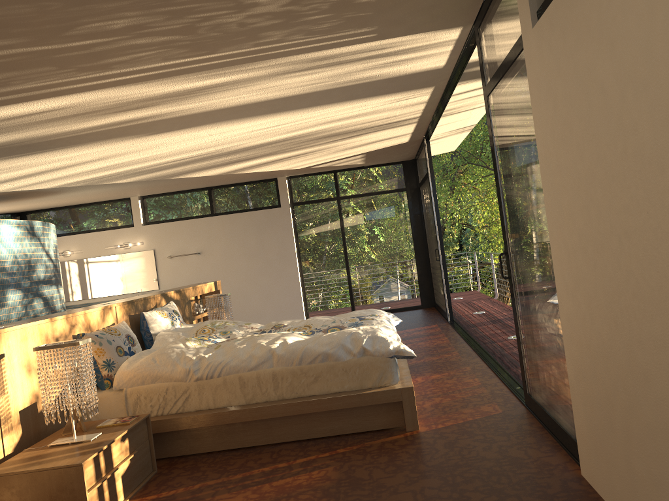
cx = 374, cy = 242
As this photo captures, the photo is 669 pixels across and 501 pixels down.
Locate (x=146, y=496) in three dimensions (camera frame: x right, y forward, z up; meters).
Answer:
(-1.20, 3.03, -1.34)

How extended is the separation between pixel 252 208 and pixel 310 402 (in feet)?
21.3

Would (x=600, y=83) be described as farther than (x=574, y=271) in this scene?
No

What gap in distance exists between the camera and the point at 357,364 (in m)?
3.61

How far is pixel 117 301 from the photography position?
466cm

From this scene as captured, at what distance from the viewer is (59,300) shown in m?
5.10

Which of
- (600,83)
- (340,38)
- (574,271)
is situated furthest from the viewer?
(340,38)

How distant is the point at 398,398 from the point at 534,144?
172 centimetres

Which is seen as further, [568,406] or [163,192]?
[163,192]

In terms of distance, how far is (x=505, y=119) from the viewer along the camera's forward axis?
3.26 metres

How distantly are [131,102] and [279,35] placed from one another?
992mm

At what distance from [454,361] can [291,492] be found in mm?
2720

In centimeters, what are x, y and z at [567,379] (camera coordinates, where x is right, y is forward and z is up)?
(91, 274, -66)

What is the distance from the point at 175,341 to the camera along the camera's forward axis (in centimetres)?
404

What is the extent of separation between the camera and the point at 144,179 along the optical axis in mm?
5309

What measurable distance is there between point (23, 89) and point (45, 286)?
262 cm

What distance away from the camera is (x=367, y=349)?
11.9 ft

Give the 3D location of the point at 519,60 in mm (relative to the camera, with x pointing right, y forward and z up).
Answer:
(709, 2823, 889)

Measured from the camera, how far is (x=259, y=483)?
3.01m

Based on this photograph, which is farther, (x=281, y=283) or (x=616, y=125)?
(x=281, y=283)

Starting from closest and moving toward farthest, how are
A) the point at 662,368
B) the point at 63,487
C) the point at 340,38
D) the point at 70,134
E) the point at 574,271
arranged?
the point at 662,368 → the point at 574,271 → the point at 63,487 → the point at 340,38 → the point at 70,134

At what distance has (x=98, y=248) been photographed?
9.54 metres

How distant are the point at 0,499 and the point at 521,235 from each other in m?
2.87
